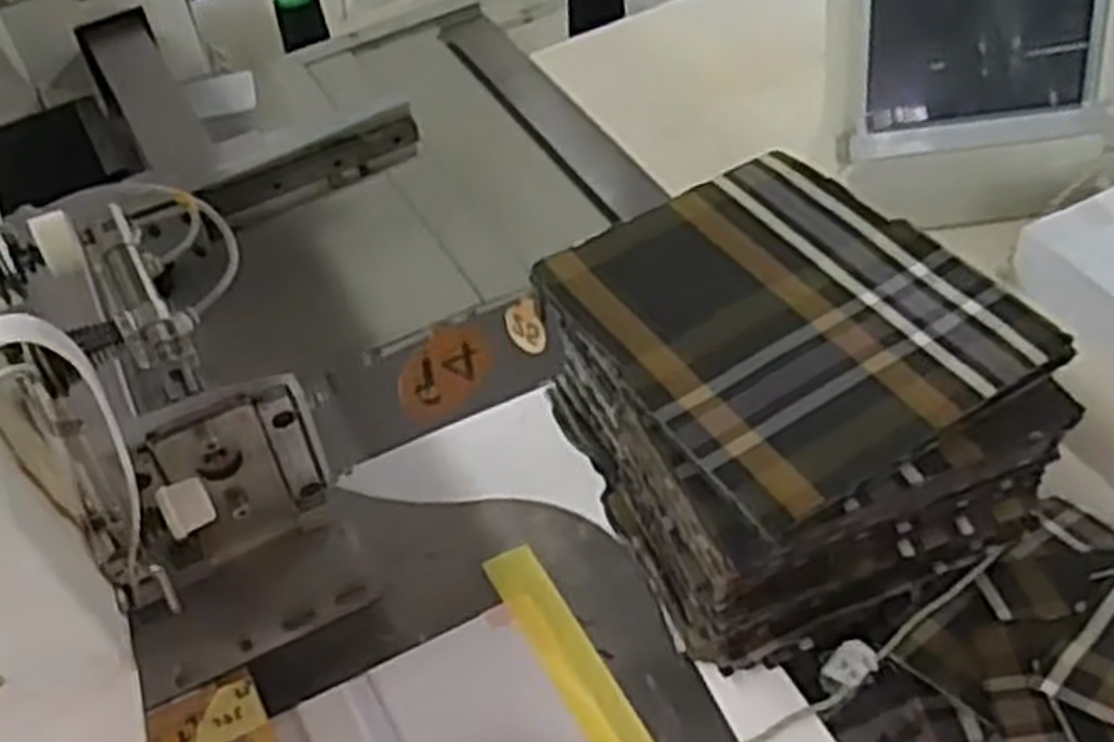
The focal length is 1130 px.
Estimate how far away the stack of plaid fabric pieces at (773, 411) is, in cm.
51.2
